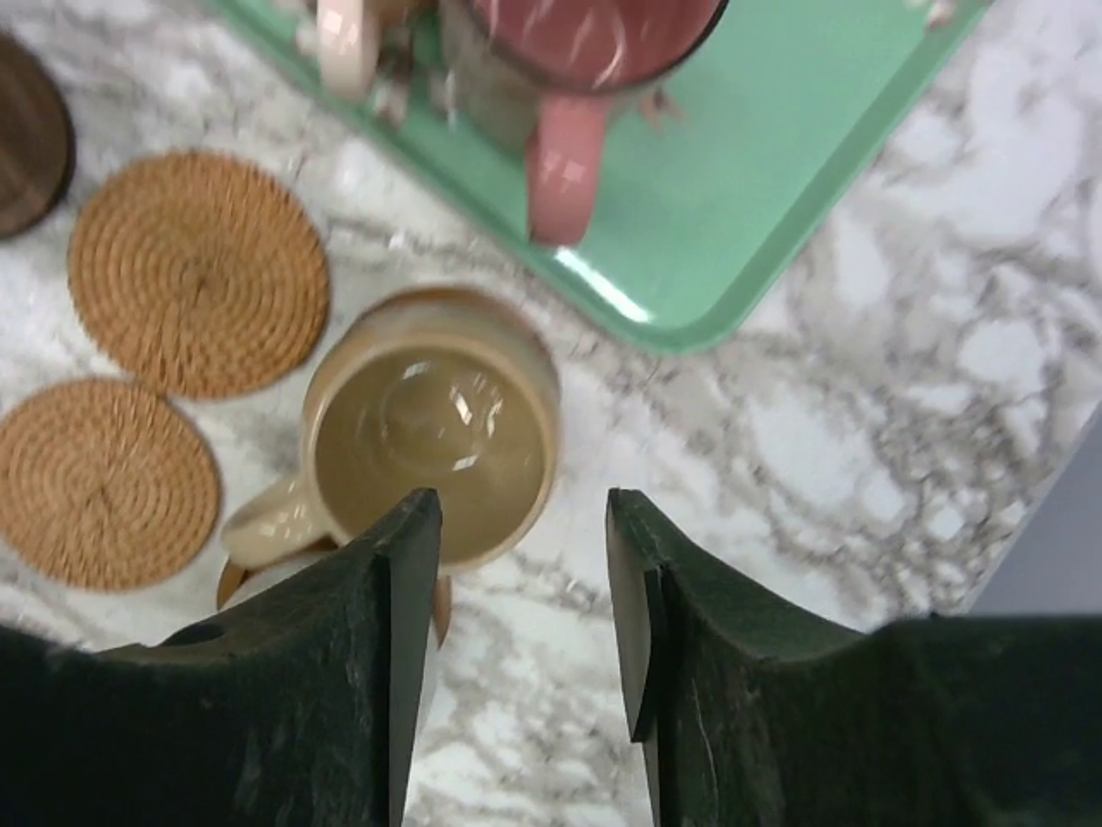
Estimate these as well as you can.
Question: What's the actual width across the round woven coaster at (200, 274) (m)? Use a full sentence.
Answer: The round woven coaster at (200, 274) is roughly 0.108 m across.

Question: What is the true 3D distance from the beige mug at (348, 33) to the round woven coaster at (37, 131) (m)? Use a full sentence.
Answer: The beige mug at (348, 33) and the round woven coaster at (37, 131) are 0.156 m apart.

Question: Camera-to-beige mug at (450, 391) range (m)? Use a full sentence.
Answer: The camera's distance to the beige mug at (450, 391) comes out to 0.311 m.

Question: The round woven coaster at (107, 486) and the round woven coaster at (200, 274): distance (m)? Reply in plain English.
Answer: Straight-line distance, the round woven coaster at (107, 486) to the round woven coaster at (200, 274): 0.106 m.

